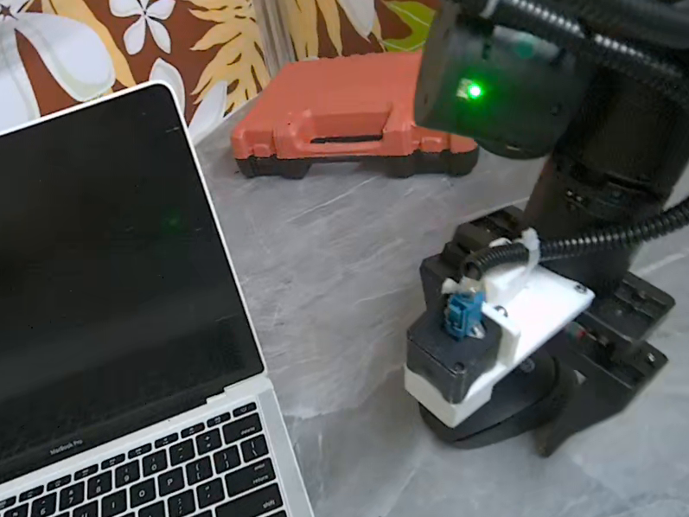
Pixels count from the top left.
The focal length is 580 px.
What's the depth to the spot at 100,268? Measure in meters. 0.353 meters
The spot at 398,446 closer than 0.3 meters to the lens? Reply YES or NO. NO
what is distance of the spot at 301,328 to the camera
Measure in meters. 0.466 meters
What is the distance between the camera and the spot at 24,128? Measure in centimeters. 30.9 centimeters
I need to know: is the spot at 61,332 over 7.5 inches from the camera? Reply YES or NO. YES
